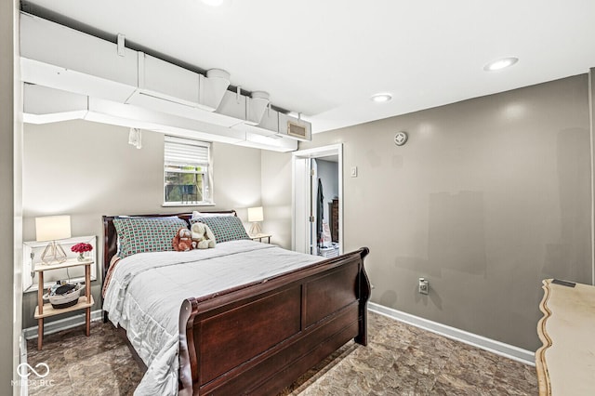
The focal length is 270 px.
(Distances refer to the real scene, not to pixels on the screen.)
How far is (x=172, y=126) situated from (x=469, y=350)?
3757 mm

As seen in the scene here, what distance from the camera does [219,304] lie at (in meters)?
1.46

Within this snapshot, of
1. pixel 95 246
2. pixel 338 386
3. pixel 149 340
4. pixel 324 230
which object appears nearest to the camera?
pixel 149 340

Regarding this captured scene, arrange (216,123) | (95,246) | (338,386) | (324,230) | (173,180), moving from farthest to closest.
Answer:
(324,230)
(173,180)
(95,246)
(216,123)
(338,386)

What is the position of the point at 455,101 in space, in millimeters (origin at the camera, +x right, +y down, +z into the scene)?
(1621, -990, 2762)

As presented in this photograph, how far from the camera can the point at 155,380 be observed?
137cm

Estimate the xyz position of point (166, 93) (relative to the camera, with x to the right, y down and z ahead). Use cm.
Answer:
(-93, -74, 191)

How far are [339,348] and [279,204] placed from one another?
2.60m

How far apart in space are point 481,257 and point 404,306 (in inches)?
40.2

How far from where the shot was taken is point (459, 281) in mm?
2754

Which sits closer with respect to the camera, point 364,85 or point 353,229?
point 364,85

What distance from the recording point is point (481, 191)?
8.61 feet

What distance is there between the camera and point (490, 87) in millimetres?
2414

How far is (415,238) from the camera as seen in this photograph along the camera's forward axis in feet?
10.1

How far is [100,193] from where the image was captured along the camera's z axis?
10.3 feet

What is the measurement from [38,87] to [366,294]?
129 inches

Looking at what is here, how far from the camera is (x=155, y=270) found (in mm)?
2338

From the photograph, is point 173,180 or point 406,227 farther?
point 173,180

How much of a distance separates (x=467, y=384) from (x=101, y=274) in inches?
148

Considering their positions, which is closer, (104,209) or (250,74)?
(250,74)

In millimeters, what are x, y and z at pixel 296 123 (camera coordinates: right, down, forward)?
(-16, -858, 3078)

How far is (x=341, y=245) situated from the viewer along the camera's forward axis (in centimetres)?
376

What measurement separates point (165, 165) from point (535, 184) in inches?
167
